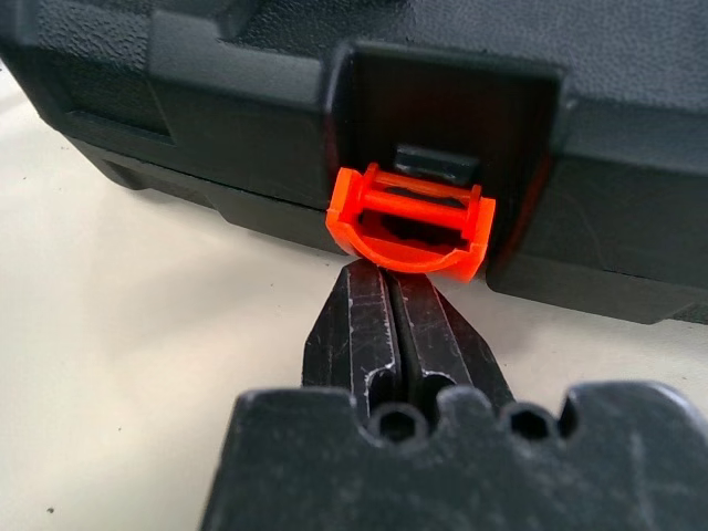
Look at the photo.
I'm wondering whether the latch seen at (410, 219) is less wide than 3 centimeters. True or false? True
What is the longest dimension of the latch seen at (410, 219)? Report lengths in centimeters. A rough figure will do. 3 centimeters
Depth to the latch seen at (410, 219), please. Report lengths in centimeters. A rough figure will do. 8 centimeters
